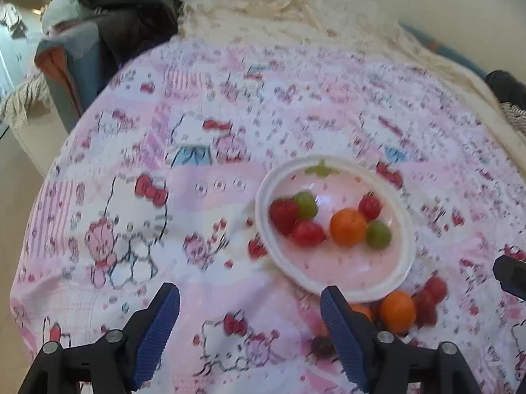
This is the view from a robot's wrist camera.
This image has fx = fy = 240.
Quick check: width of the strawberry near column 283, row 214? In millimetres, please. ~33mm
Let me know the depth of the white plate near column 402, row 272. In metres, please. ~0.219m
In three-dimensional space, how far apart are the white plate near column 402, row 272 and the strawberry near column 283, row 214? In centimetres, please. ~14.7cm
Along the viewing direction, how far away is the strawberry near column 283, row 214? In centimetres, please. ~24.6cm
